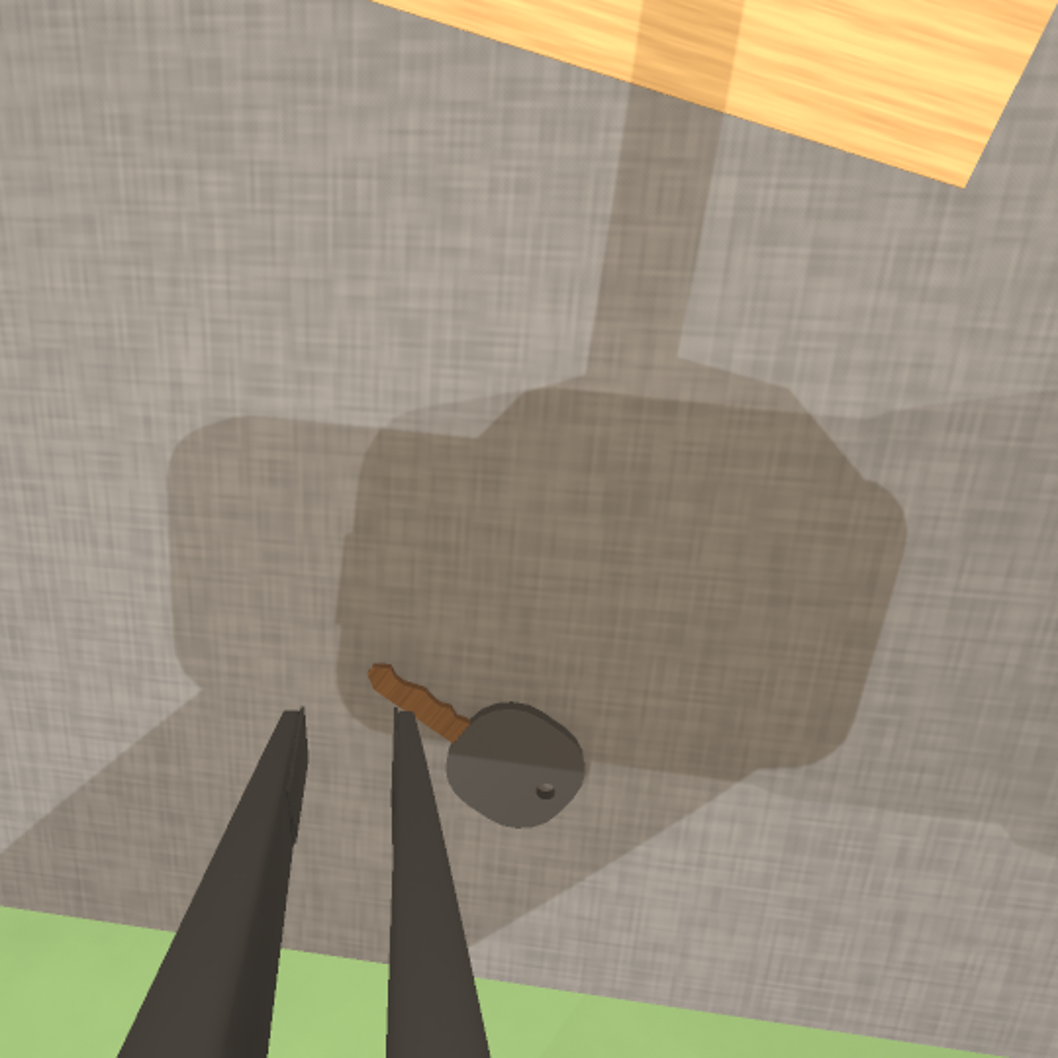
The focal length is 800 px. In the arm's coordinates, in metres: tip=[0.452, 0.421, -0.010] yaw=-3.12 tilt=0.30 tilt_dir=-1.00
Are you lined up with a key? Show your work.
Key: at (496, 753)
Spot straight below the gripper: (383, 655)
Gap right in the picture ≈ 0.024 m
Gap up in the picture ≈ -0.019 m
Picture right, in the arm's axes = (cos(yaw), sin(yaw)) = (cos(-3.12), sin(-3.12)) = (-1.000, -0.022)
Picture up, in the arm's axes = (-sin(yaw), cos(yaw)) = (0.022, -1.000)
Move = gap right · picture right + gap up · picture up = 0.024 · (-1.000, -0.022) + (-0.019) · (0.022, -1.000) = (-0.024, 0.018) m
Goal = tip + move = (0.452, 0.421) + (-0.024, 0.018) = (0.428, 0.439) m
Length of the move = √((-0.024)² + 0.018²) = 0.030 m
Lined up (within 0.02 m)? 0.030 ≥ 0.02, so no
